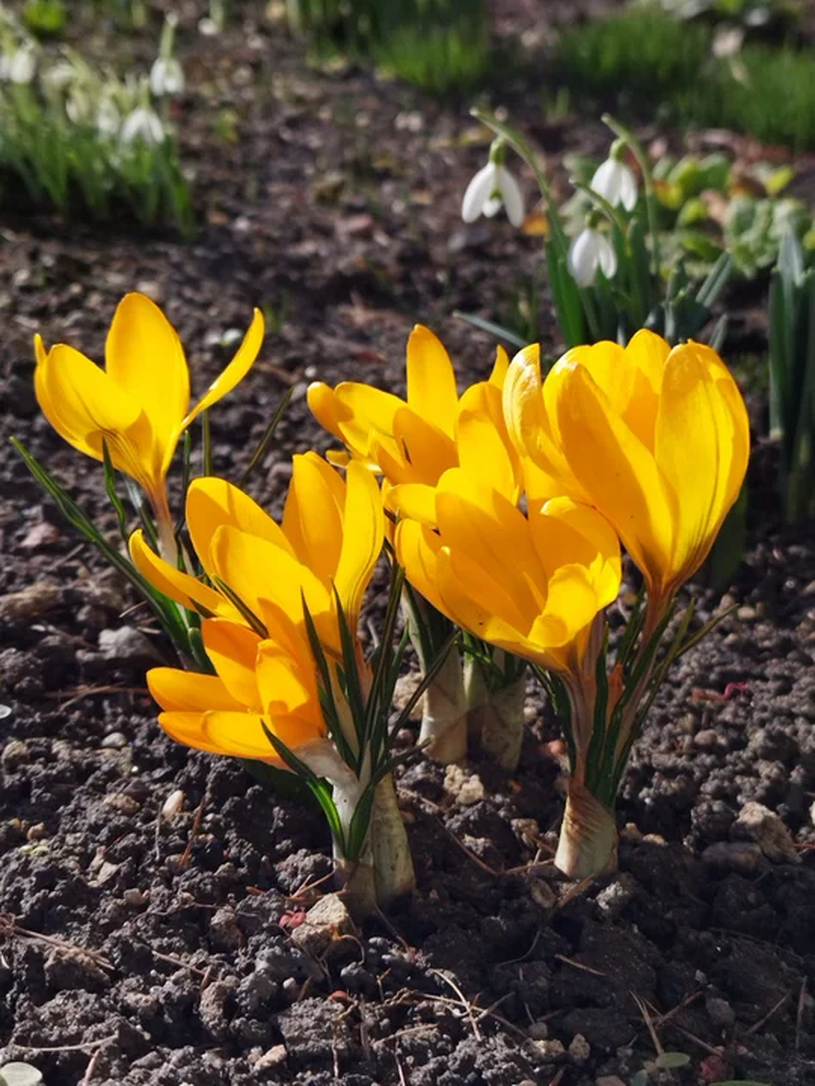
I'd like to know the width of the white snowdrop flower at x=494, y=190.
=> The span of the white snowdrop flower at x=494, y=190 from edge to edge is 0.015 metres.
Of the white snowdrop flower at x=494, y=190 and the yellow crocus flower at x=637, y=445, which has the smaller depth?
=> Of the white snowdrop flower at x=494, y=190 and the yellow crocus flower at x=637, y=445, the one in front from the camera's view is the yellow crocus flower.
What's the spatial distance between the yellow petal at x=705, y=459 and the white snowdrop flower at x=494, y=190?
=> The yellow petal at x=705, y=459 and the white snowdrop flower at x=494, y=190 are 0.199 metres apart.
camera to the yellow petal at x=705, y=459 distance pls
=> In camera coordinates, the yellow petal at x=705, y=459 has a depth of 0.339 metres.
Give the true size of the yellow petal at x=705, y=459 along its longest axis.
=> The estimate for the length of the yellow petal at x=705, y=459 is 0.040 metres.
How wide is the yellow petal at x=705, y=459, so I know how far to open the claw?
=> To fit around the yellow petal at x=705, y=459, the fingers should spread 0.016 metres.
